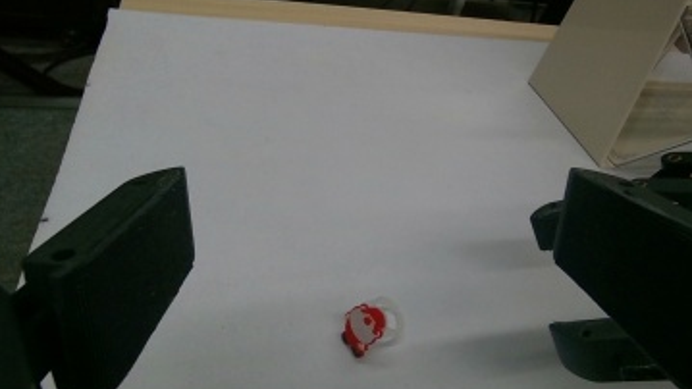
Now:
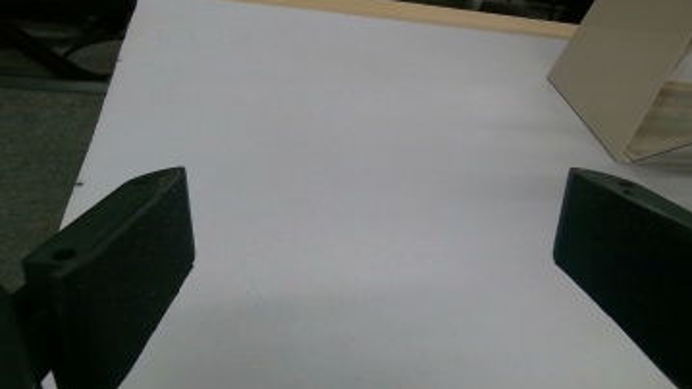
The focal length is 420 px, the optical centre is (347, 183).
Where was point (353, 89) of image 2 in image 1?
[331, 103]
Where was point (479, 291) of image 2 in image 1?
[463, 311]
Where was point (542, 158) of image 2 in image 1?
[525, 167]
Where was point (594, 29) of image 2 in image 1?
[575, 30]
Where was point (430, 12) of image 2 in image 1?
[410, 19]
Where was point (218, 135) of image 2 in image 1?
[192, 159]
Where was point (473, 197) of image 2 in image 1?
[456, 211]
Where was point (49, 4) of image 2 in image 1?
[27, 20]
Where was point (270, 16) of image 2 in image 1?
[246, 31]
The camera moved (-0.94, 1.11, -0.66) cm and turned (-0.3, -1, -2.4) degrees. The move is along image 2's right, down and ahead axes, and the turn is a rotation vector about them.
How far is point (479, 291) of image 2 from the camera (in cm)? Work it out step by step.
Match in image 1: (463, 311)
Lens distortion: small
Corrected for the turn = (463, 311) rotated by (0.3, 1, 2.4) degrees = (465, 314)
Disparity in y = 314 - 291 = 23 px
Pixels from centre = 314 - 183 = 131 px
Depth = (focal length * move down - pixels from centre * move ahead) / disparity = (420 * 1.11 - 131 * (-0.66)) / 23 = (466.2 - (-86.46)) / 23 = 552.66 / 23 = 24.0 cm
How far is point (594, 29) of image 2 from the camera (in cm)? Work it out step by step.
Match in image 1: (575, 30)
Lens distortion: small
Corrected for the turn = (575, 30) rotated by (0.3, 1, 2.4) degrees = (591, 36)
Disparity in y = 36 - 29 = 7 px, too small to triangulate
Estimated depth: about 37.8 cm
